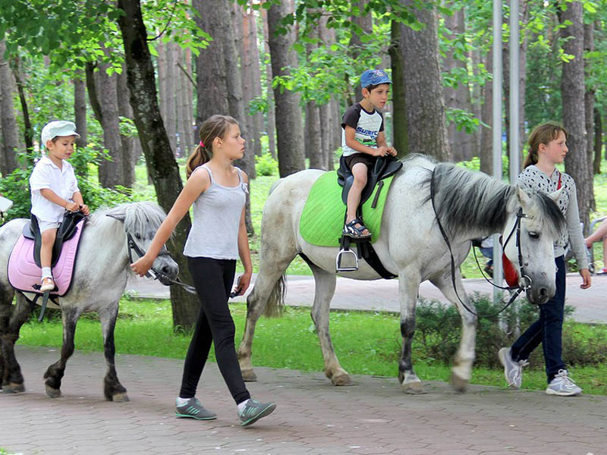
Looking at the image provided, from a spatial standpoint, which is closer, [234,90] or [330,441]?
[330,441]

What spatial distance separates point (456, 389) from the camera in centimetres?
765

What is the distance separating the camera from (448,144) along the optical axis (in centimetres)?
1411

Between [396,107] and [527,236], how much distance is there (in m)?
8.34

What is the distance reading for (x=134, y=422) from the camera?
21.9 feet

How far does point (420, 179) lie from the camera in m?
8.08

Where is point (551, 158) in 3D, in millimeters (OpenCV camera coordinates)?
(2060, -571, 7539)

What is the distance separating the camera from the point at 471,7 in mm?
24938

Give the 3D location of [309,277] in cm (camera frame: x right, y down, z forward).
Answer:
(12, 102, 1839)

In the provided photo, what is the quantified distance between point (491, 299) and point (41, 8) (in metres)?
6.29

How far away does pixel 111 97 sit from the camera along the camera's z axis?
70.0ft

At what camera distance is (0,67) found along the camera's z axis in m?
18.4

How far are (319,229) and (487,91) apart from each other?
2710 cm

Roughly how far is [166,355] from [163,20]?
28.5ft

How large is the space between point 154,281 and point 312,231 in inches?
389

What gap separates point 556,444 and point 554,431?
0.37m

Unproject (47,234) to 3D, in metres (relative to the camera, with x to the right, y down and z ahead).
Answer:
(-2.17, 0.06, 7.68)

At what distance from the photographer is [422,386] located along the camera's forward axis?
7.72 m

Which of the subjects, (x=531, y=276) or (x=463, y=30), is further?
(x=463, y=30)

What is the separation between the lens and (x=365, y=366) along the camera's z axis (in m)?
9.36

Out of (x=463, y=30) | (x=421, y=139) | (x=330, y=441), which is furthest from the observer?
(x=463, y=30)

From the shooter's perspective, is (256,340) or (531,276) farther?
(256,340)

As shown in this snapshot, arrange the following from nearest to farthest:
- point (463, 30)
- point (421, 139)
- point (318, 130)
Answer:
point (421, 139) → point (318, 130) → point (463, 30)
